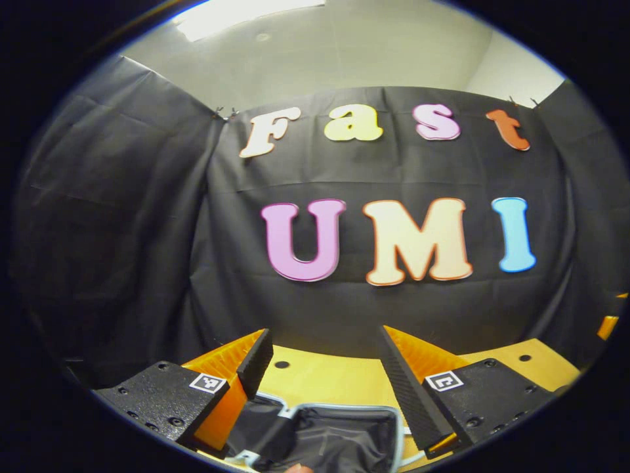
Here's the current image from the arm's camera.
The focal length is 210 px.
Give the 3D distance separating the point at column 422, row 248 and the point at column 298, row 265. About 0.336 metres.
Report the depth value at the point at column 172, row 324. About 0.646 metres.
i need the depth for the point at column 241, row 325 About 0.633 metres.
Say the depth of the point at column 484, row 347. About 0.366 metres.
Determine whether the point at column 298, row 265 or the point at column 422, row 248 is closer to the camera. The point at column 422, row 248.
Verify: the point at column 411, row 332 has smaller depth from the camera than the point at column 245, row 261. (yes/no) Yes.
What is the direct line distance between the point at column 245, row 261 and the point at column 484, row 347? About 0.799 metres.
